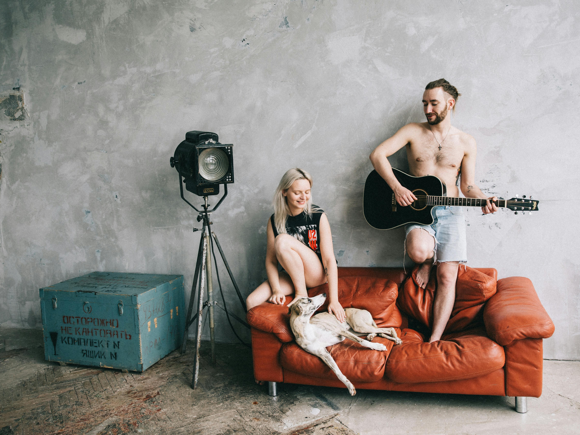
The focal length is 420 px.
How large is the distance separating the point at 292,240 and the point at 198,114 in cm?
133

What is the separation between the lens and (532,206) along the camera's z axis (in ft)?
8.09

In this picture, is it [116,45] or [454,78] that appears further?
[116,45]

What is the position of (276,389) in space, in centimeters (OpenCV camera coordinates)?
(-8, 104, 256)

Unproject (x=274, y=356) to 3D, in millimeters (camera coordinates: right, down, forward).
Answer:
(-92, 813, 2472)

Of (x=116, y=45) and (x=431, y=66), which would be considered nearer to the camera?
(x=431, y=66)

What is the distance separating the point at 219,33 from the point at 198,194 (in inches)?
51.0

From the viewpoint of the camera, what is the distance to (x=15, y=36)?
3.62m

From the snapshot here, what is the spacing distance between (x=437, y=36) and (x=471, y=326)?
1891mm

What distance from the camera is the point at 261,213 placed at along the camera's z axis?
328 cm

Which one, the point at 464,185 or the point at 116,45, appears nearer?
the point at 464,185

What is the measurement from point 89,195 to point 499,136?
3220 millimetres

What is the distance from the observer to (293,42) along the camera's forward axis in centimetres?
306

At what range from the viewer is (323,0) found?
9.75ft

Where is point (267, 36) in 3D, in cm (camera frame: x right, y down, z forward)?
(-17, -132, 310)

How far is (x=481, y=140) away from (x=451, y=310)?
115 centimetres

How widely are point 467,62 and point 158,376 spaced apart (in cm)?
295

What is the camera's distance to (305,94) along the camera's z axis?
3082mm

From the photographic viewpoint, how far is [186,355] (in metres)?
3.19

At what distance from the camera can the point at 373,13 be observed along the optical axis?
2.91 meters

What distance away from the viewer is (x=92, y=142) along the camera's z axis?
3.54 metres
